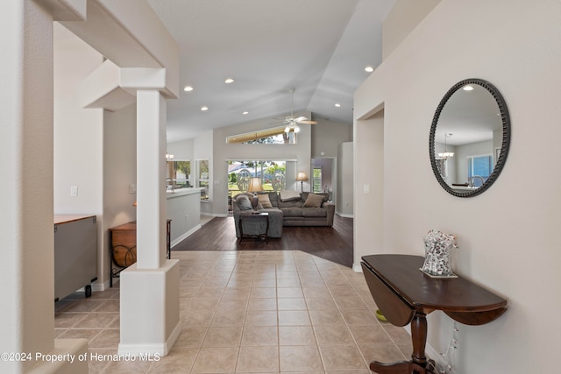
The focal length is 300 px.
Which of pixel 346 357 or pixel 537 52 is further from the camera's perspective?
pixel 346 357

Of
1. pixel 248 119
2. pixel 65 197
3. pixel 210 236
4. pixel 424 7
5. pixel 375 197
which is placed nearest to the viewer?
pixel 424 7

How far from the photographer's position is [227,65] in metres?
4.49

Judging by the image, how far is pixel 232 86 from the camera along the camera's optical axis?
5.64 meters

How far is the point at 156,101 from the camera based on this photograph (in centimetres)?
222

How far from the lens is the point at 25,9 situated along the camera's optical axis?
0.95m

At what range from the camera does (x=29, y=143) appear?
3.21ft

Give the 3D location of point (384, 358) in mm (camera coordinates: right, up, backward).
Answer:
(739, -1222, -2137)

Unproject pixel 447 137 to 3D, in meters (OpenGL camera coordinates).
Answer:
(1.09, 0.33, -1.96)

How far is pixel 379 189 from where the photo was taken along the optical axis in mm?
4031

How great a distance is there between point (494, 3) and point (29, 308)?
7.64 feet

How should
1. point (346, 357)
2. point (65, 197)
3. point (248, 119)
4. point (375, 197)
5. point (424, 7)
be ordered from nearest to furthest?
point (346, 357), point (424, 7), point (65, 197), point (375, 197), point (248, 119)

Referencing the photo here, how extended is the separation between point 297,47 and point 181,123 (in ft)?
15.0

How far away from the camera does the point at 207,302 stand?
3109 millimetres

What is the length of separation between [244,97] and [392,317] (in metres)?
5.87

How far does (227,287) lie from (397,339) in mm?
1937

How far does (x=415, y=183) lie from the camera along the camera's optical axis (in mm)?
2348

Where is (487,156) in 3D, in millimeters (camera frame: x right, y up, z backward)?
(1077, 159, -1561)

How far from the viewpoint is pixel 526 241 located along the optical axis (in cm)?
128

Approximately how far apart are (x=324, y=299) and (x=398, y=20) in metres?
2.98

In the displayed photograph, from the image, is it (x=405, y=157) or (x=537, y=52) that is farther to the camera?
(x=405, y=157)

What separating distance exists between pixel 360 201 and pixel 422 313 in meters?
2.62

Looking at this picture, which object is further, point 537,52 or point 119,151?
point 119,151
